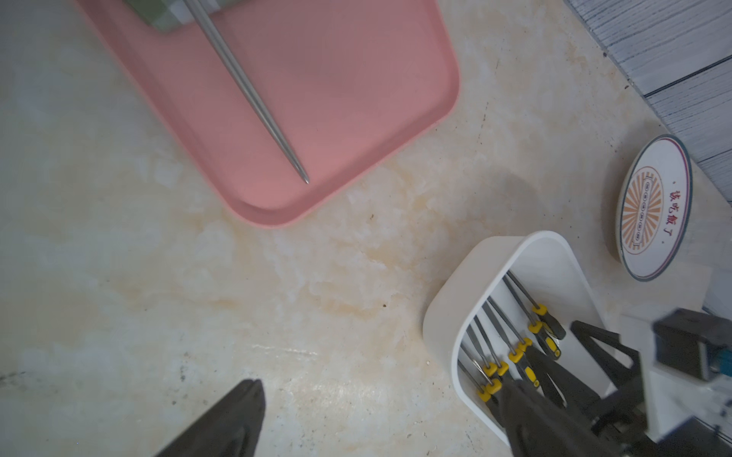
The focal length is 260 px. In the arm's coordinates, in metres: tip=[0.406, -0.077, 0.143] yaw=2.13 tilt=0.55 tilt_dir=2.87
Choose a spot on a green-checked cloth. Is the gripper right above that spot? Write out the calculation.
Green-checked cloth: pixel (166, 15)
Spot straight below the gripper: (308, 286)
Error right in the picture: about -0.080 m
Error up in the picture: about 0.167 m
Picture right, in the arm's axes = (cos(yaw), sin(yaw)) = (cos(2.13), sin(2.13)) = (-0.531, 0.848)
Picture up, in the arm's axes = (-sin(yaw), cos(yaw)) = (-0.848, -0.531)
Move = error right * picture right + error up * picture up = -0.080 * (-0.531, 0.848) + 0.167 * (-0.848, -0.531) = (-0.099, -0.157) m
Target = tip + move = (0.406, -0.077) + (-0.099, -0.157) = (0.307, -0.234) m
Length of the move = sqrt((-0.099)^2 + (-0.157)^2) = 0.186 m
Lined up (within 0.02 m)? 0.186 >= 0.02, so no
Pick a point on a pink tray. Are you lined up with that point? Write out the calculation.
Pink tray: pixel (349, 65)
Spot straight below the gripper: (308, 286)
Error right in the picture: about 0.035 m
Error up in the picture: about 0.163 m
Picture right, in the arm's axes = (cos(yaw), sin(yaw)) = (cos(2.13), sin(2.13)) = (-0.531, 0.848)
Picture up, in the arm's axes = (-sin(yaw), cos(yaw)) = (-0.848, -0.531)
Move = error right * picture right + error up * picture up = 0.035 * (-0.531, 0.848) + 0.163 * (-0.848, -0.531) = (-0.157, -0.057) m
Target = tip + move = (0.406, -0.077) + (-0.157, -0.057) = (0.249, -0.134) m
Length of the move = sqrt((-0.157)^2 + (-0.057)^2) = 0.167 m
Lined up (within 0.02 m)? 0.167 >= 0.02, so no
